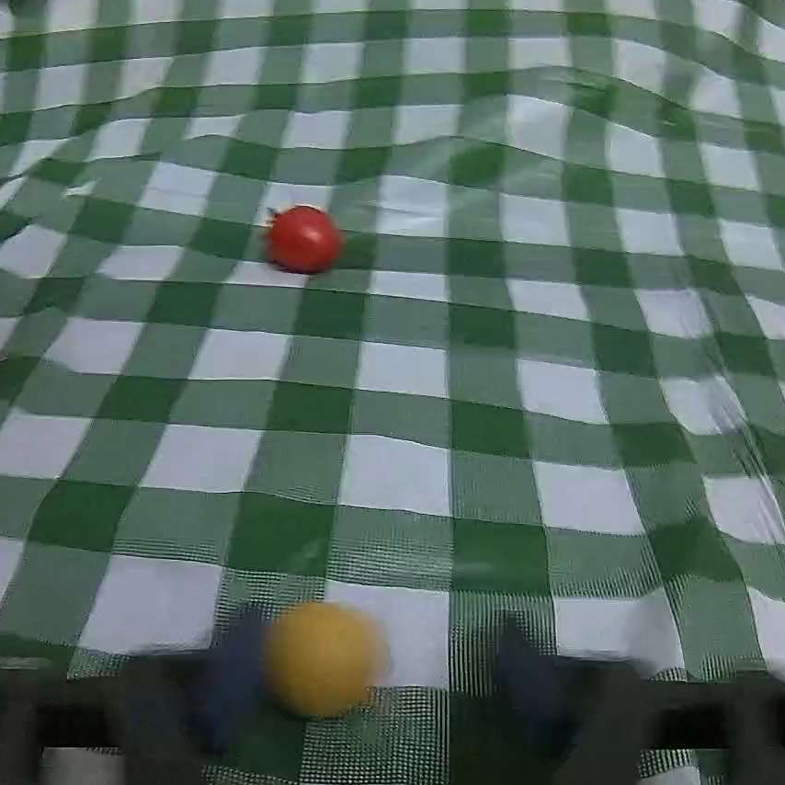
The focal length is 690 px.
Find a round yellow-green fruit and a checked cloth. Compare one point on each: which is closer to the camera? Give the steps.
Round yellow-green fruit: at (322, 649), depth: about 14.2 cm
Checked cloth: at (714, 334), depth: about 27.7 cm
Compare the depths: 14.2 < 27.7
Closer: round yellow-green fruit
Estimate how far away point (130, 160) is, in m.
0.340
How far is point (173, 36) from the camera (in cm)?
36.7
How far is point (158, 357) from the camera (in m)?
0.249
